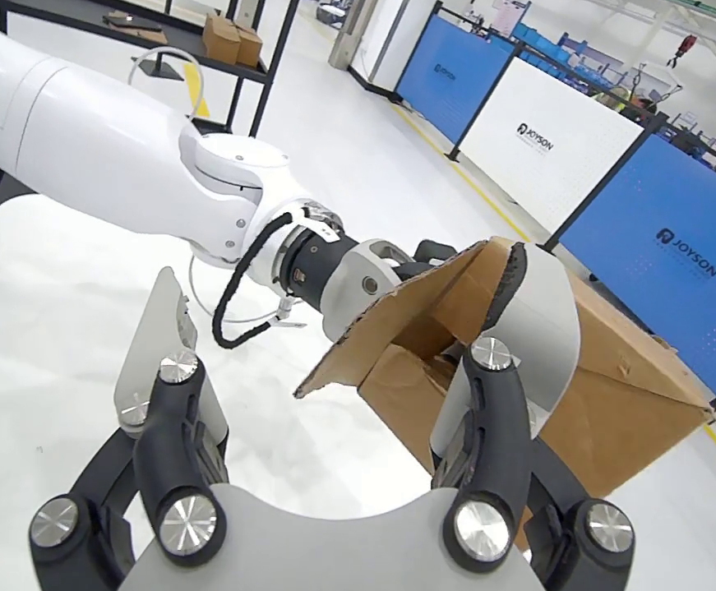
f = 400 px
What's the z-distance of the surface at x=551, y=339 from the camera?
Answer: About 3.5 inches.
Can you tell if the surface at x=225, y=260 is closer to the camera than the surface at x=291, y=550? Return a boolean.
Answer: False
depth of the surface at x=211, y=173
Answer: About 11.2 inches.
The surface at x=591, y=553 is how far from the camera?
Answer: About 2.8 inches.
I need to know which is nearer the camera, the surface at x=454, y=114 or the surface at x=233, y=438.
Answer: The surface at x=233, y=438.
Between the surface at x=225, y=260 and the surface at x=551, y=339, what's the distance?
Answer: About 10.6 inches.
